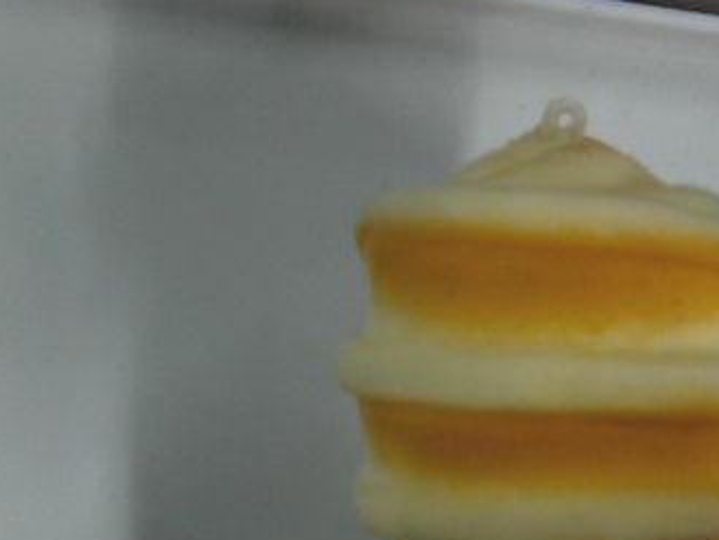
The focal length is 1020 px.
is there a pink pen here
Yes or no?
no
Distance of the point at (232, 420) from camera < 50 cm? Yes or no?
yes
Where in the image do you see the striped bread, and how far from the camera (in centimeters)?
(573, 405), 12.0 cm
